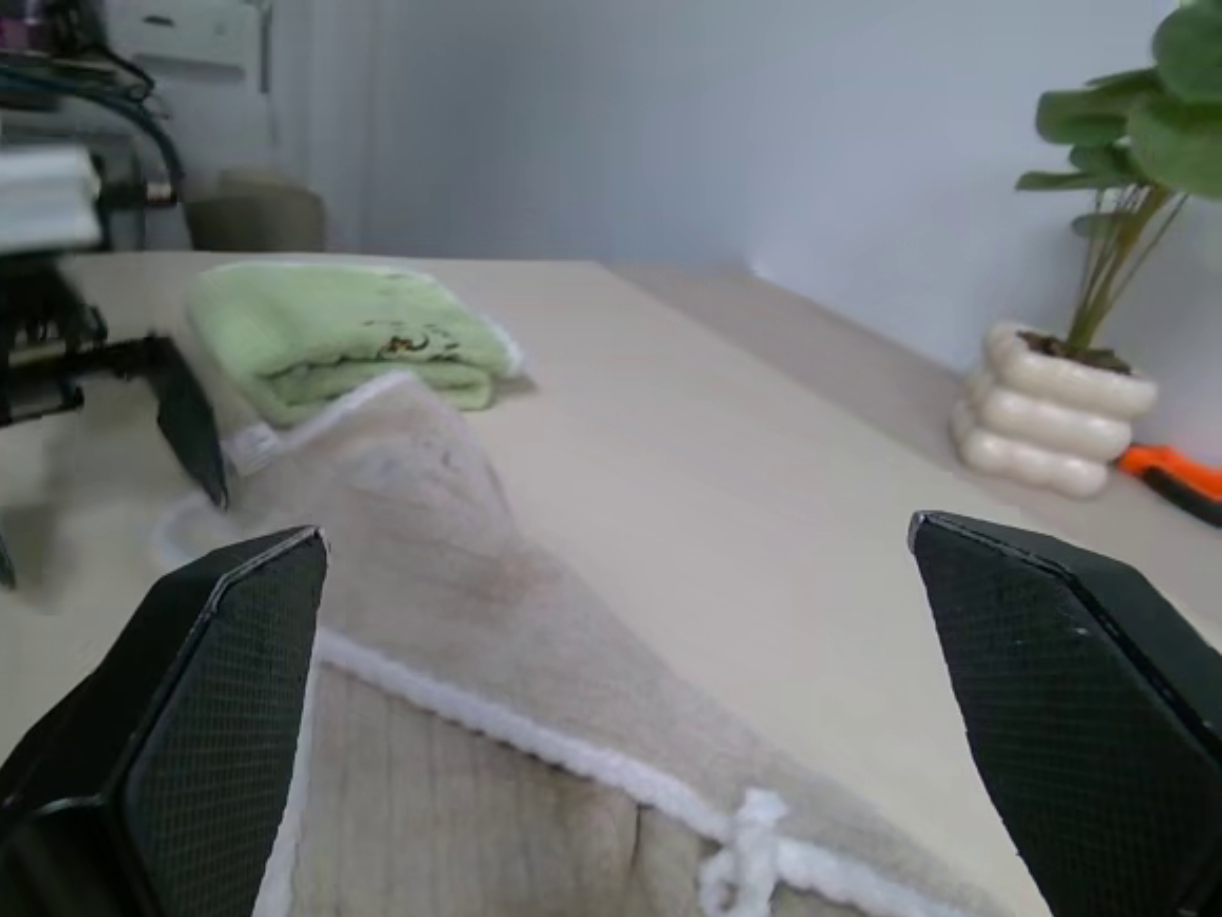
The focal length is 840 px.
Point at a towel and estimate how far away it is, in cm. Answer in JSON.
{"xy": [298, 332], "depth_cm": 40.6}
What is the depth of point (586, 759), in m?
0.245
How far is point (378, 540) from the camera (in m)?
0.328
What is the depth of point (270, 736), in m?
0.081
